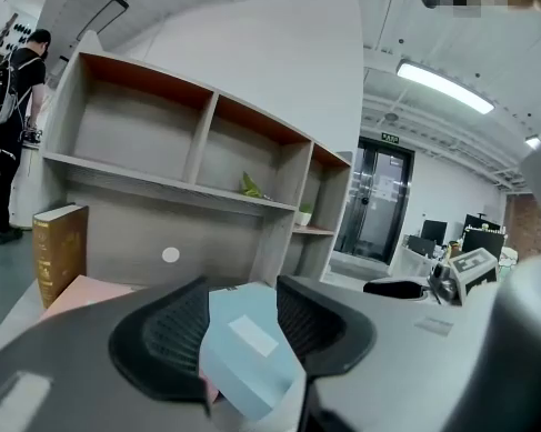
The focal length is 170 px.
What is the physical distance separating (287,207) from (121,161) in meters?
0.452

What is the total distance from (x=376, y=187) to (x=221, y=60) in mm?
3808

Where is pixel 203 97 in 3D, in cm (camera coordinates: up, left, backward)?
(26.8, 14.2, -30.1)

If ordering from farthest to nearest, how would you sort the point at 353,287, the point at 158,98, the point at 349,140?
the point at 353,287 → the point at 349,140 → the point at 158,98

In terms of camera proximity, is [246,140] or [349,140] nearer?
[246,140]

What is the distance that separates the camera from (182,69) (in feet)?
1.041

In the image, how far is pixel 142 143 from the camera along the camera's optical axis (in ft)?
1.032

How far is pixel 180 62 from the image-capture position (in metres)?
0.307

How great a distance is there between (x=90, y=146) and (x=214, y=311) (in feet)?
1.564

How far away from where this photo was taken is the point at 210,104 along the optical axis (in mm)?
281

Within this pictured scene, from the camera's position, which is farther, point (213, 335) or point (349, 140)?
point (349, 140)

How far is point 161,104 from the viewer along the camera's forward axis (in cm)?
31.2

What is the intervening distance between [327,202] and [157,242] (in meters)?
0.643

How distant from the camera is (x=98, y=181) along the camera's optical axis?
264 mm

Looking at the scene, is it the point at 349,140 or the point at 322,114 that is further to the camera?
the point at 349,140

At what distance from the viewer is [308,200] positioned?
28.31 inches

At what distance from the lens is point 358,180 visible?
11.142 feet

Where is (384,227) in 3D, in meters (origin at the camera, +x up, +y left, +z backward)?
(-0.271, -2.444, -3.356)

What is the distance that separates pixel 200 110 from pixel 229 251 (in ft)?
1.460

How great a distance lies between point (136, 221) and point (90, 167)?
0.203 metres

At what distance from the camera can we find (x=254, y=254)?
61.7 cm

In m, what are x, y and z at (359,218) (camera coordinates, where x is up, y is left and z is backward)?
(-0.070, -1.886, -3.464)

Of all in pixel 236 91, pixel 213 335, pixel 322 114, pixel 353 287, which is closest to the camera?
pixel 213 335
